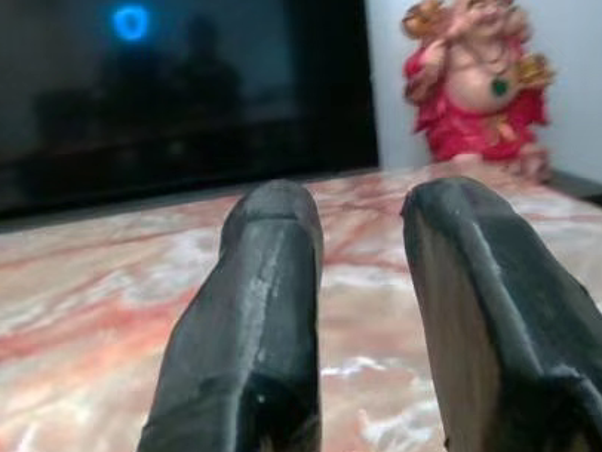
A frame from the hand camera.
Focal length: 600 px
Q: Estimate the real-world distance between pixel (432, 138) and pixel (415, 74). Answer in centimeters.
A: It's about 16.0 cm.
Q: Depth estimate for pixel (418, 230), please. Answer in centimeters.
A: 9.4 cm or so.
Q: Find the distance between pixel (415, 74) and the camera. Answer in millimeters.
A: Its depth is about 1305 mm.
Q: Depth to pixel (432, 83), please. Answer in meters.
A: That's 1.300 m.
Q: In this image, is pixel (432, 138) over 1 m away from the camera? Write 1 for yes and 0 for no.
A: 1
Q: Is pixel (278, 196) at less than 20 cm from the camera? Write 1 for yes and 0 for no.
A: 1
